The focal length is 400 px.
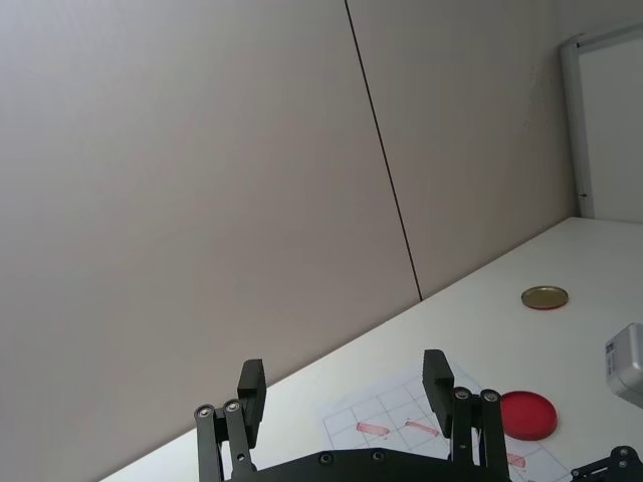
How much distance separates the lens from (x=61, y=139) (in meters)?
0.454

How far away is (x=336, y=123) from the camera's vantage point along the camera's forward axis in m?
0.612

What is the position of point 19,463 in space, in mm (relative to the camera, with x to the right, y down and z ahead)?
(-374, 274, 487)

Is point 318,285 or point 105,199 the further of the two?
point 318,285

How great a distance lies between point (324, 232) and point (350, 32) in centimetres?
30.9

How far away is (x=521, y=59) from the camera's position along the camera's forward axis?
2.518 ft

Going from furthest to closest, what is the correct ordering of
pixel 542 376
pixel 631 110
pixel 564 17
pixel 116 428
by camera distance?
pixel 564 17 > pixel 631 110 > pixel 116 428 > pixel 542 376

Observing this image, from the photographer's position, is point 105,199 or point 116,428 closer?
point 105,199

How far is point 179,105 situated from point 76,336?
0.321 meters

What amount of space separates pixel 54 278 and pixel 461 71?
2.339 ft

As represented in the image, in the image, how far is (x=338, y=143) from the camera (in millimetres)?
619

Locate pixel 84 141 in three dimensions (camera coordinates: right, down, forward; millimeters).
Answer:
(-279, -121, 465)

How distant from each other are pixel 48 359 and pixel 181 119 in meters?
0.343

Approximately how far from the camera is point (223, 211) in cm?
55.4

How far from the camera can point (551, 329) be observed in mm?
494

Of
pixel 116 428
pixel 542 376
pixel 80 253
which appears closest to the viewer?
pixel 542 376

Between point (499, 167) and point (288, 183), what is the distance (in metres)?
0.457

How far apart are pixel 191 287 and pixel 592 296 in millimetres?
550

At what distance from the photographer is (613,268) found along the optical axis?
0.577 meters

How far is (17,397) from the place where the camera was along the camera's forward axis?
47.6 centimetres

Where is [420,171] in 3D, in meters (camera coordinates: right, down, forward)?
(0.177, -0.127, 0.701)

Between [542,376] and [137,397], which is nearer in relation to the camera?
[542,376]

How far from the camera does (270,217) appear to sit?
0.588m
